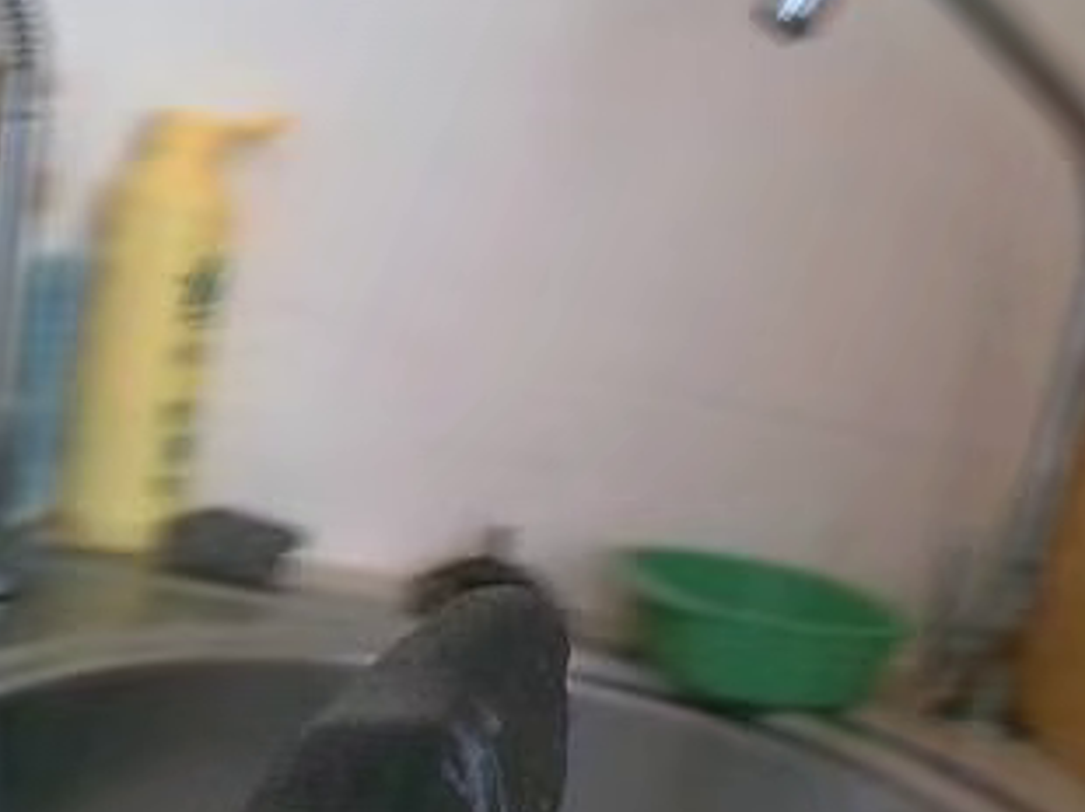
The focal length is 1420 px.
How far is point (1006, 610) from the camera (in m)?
0.655
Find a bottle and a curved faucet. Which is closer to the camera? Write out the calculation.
Bottle: at (162, 239), depth ≈ 58.2 cm
Curved faucet: at (985, 621), depth ≈ 65.7 cm
Depths: 58.2 < 65.7
Closer to the camera: bottle
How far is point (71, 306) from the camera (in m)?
0.588
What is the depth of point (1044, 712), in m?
0.647
